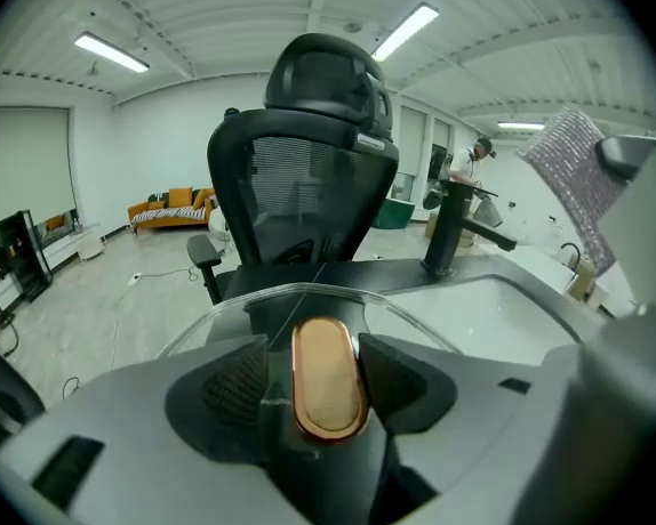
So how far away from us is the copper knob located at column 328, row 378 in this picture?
3.0 in

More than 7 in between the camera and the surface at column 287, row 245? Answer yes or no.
Yes

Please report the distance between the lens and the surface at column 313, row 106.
7.9 in

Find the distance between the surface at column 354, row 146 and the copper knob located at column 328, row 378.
12.6 in

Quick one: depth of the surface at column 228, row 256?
71.7 in

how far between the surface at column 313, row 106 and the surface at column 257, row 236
9.4 in

